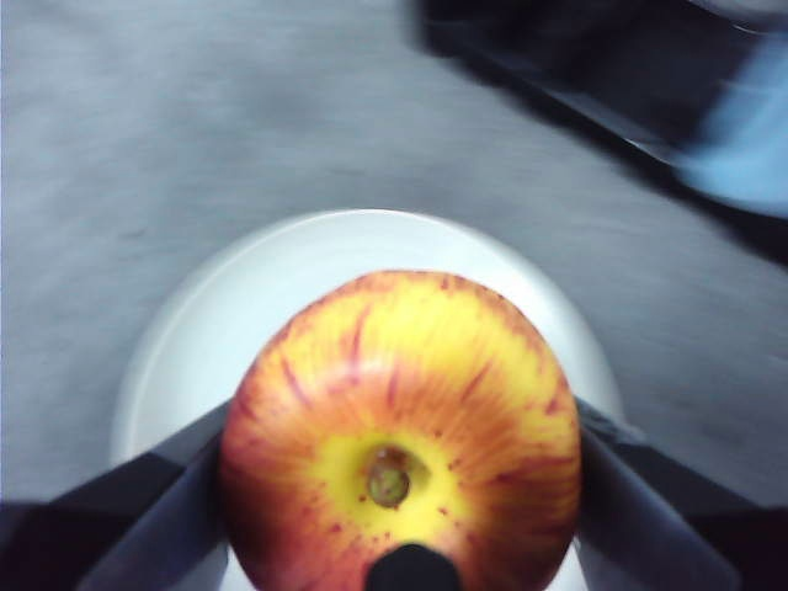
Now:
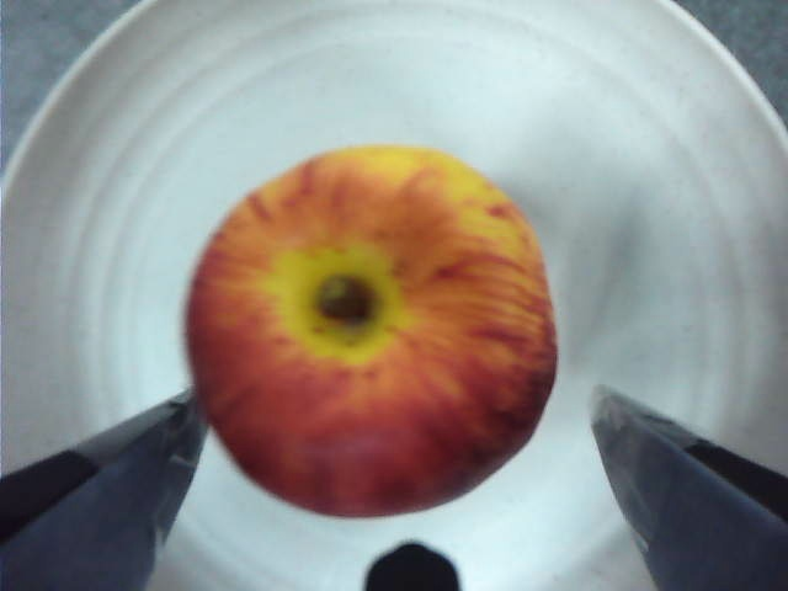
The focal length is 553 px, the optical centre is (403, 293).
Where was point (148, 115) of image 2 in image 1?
[209, 302]
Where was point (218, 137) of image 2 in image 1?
[250, 314]
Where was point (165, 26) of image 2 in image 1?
[223, 253]
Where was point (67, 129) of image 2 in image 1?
[158, 311]
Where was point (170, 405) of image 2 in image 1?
on the gripper
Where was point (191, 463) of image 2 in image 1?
on the gripper
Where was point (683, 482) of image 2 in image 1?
on the gripper
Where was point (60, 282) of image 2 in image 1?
[146, 404]
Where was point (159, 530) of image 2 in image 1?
on the gripper
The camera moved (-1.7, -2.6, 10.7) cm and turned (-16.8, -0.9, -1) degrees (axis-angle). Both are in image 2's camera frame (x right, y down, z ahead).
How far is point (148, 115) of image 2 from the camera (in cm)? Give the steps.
Match in image 1: (209, 302)
Lens distortion: small
With the camera's turn undone = (209, 302) rotated by (16.8, 0.9, 1) degrees = (212, 133)
Parallax in x = 212 - 148 = 64 px
Pixels from centre = 212 - 403 = -191 px
Depth = (focal length · move right - pixels from centre · move ahead) / parallax = (553 · (-1.7) - (-191) · 10.7) / 64 = (-940.1 - (-2043.7)) / 64 = 1103.6 / 64 = 17.2 cm
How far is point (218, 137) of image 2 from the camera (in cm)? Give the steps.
Match in image 1: (250, 314)
Lens distortion: small
With the camera's turn undone = (250, 314) rotated by (16.8, 0.9, 1) degrees = (256, 146)
Parallax in x = 256 - 218 = 38 px
Pixels from centre = 256 - 403 = -147 px
Depth = (focal length · move right - pixels from centre · move ahead) / parallax = (553 · (-1.7) - (-147) · 10.7) / 38 = (-940.1 - (-1572.9)) / 38 = 632.8 / 38 = 16.7 cm
